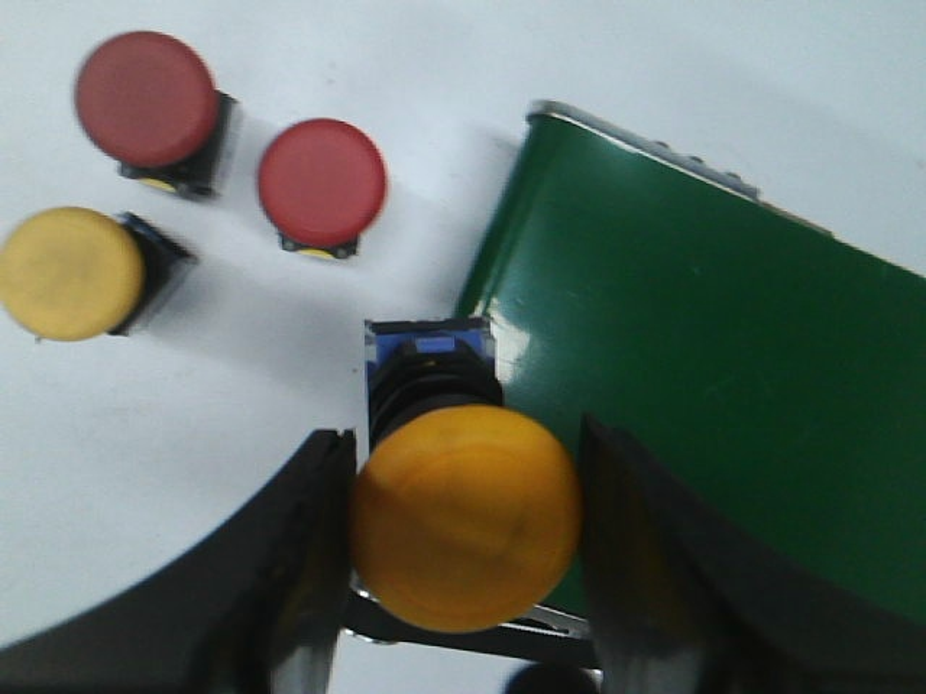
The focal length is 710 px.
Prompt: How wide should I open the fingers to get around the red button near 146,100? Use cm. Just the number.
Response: 3.7

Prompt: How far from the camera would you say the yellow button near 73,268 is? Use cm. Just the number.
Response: 20.0

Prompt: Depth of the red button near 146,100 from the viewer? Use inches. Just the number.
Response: 8.0

